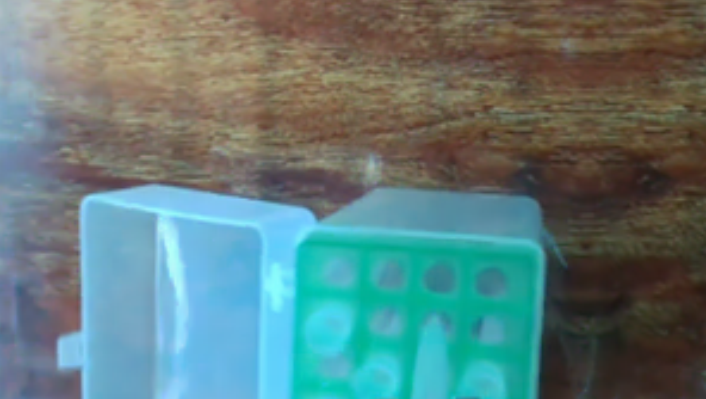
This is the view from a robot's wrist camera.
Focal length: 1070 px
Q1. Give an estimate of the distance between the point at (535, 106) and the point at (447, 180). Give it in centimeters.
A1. 5.3 cm

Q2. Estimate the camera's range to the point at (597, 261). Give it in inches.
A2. 19.5 in

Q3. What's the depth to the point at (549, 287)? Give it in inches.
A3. 19.7 in

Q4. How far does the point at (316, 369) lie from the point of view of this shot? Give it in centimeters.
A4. 37.9 cm

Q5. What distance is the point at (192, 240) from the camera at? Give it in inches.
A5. 20.2 in

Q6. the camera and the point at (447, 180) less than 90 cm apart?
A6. yes

